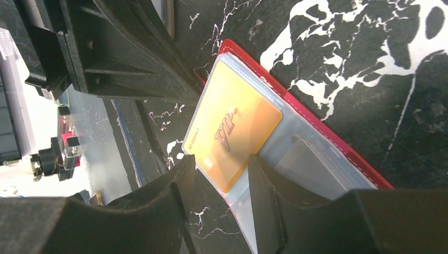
**Question:** If you pull the greyish card located at 311,164 toward the centre of the photo, on which side of it are you, left or right?
**Answer:** left

**Question:** If the two vertical halves of the frame changed places, would the greyish card located at 311,164 be found to the right of the centre line?
**Answer:** no

